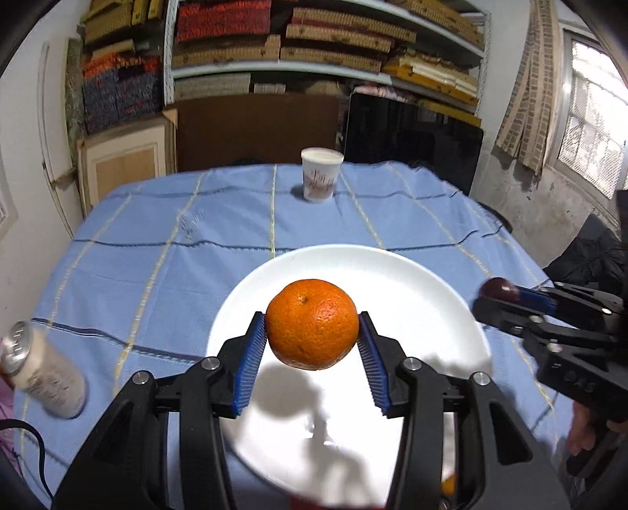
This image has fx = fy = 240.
Query: Of two statements, 'the blue cloth located at (134, 296) is left of the centre' and 'the blue cloth located at (134, 296) is right of the centre', which is true, the first or the second?
Result: the first
Query: After a pan to centre the blue cloth located at (134, 296) that stops halfway, on which side of centre does the blue cloth located at (134, 296) remain, left or right?
Result: left
